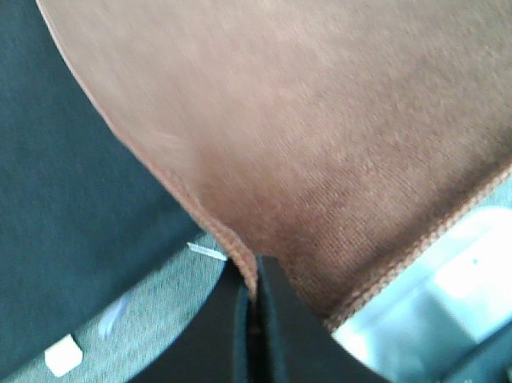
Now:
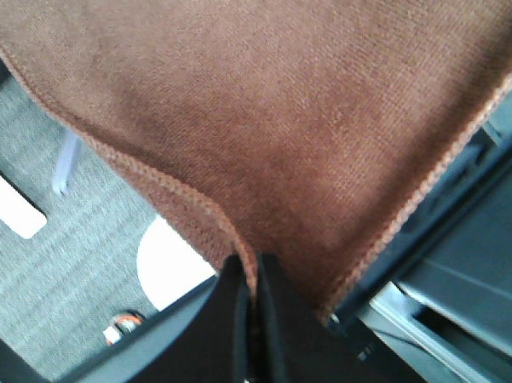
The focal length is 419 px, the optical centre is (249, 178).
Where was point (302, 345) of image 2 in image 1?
on the gripper
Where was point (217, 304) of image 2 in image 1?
on the gripper
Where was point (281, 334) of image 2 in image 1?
on the gripper
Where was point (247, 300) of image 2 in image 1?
on the gripper
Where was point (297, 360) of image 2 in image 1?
on the gripper
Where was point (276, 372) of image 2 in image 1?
on the gripper
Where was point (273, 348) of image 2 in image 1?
on the gripper
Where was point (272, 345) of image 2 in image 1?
on the gripper
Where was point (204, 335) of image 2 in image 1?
on the gripper
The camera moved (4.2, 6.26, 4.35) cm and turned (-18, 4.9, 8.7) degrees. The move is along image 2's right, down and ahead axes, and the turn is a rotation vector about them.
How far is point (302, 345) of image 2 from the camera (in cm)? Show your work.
Match in image 1: it moves with the camera, so can't triangulate
Depth ~ 7.5 cm
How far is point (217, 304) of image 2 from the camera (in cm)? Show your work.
Match in image 1: it moves with the camera, so can't triangulate
Depth ~ 9.0 cm
